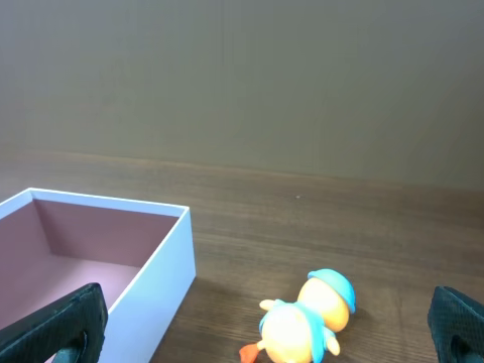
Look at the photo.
Input: Tell me which way, left or right, the TCP should go for the blue hat located at (326, 275).
Output: Right.
Input: What's the approach distance from the fingertips to the blue hat located at (326, 275)? A rough figure will do.
Output: Approximately 175 millimeters.
